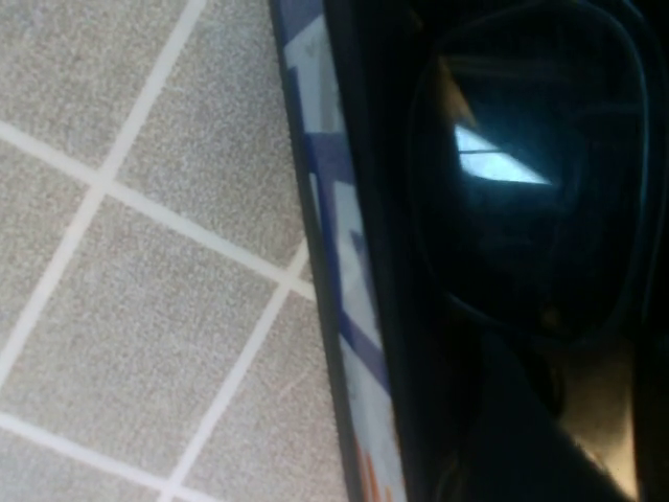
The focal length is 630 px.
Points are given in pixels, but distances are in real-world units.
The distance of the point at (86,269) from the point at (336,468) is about 0.065 m.
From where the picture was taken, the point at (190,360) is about 0.122 m away.
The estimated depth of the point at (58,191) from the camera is 0.110 m.
